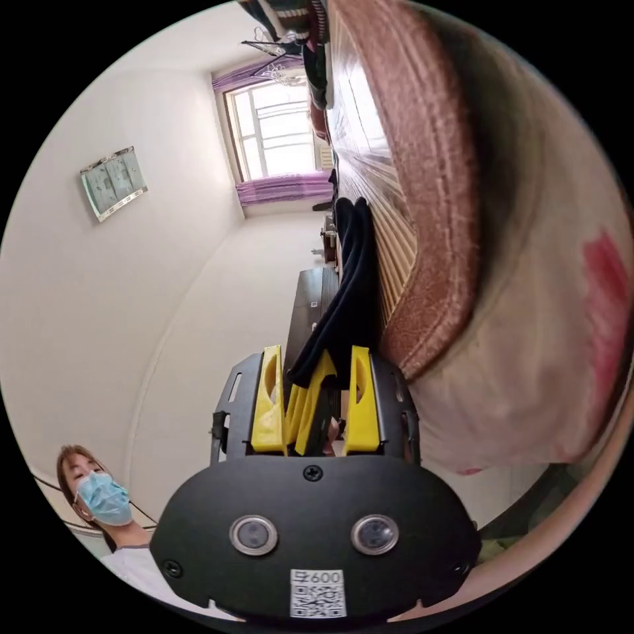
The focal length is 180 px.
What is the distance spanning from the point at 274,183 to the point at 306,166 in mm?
865

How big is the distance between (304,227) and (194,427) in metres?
4.105

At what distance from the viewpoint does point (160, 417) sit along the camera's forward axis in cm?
167.7

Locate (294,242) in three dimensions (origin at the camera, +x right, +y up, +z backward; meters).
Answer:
(-0.433, 1.632, -3.463)

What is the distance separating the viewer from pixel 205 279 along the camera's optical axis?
3.132 m

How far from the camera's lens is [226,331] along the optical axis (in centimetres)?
239.4

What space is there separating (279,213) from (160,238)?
306.2cm

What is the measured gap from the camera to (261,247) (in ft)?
11.517

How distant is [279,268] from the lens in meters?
3.055

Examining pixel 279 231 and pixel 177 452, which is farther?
pixel 279 231

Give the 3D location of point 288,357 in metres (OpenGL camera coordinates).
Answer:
(-0.318, -0.375, -2.092)

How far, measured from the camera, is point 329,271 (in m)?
2.824

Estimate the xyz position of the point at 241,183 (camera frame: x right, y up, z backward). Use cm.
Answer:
(-188.7, 352.6, -362.6)

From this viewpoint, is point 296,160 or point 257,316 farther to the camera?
point 296,160

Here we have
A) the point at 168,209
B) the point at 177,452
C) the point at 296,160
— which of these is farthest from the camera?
the point at 296,160

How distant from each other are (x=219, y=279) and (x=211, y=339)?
4.311 feet

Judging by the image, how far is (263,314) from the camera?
252.1cm

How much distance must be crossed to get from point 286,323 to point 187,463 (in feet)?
6.926

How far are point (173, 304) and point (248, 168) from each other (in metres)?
3.726

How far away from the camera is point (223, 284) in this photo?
296.2cm

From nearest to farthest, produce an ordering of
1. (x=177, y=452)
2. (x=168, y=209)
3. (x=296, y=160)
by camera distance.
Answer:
(x=177, y=452), (x=168, y=209), (x=296, y=160)

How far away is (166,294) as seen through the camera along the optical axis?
8.234ft
